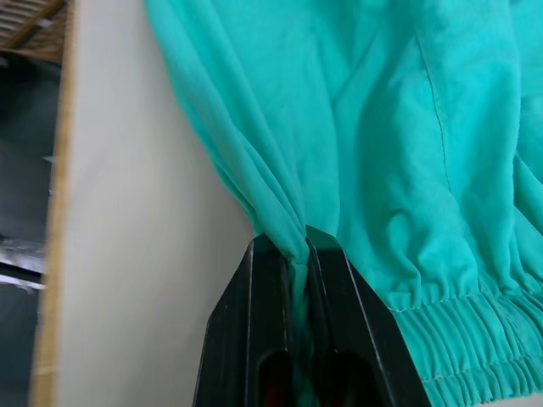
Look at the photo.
### Estimate the camera's range to the spot at column 141, row 215. (in cm) A rough figure will do. Answer in a sentence.
The depth is 14 centimeters.

### Please tell me the depth of the spot at column 425, row 195 as seen from the camera. (in cm) A rough figure will do. Answer in a sentence.
It's 10 centimeters away.

### Estimate the camera's range to the spot at column 165, row 235. (in cm) A rough figure will do. Answer in a sentence.
The depth is 14 centimeters.

### What's the depth to the spot at column 383, row 41? (in cm) A rough figure will do. Answer in a sentence.
Its depth is about 14 centimeters.

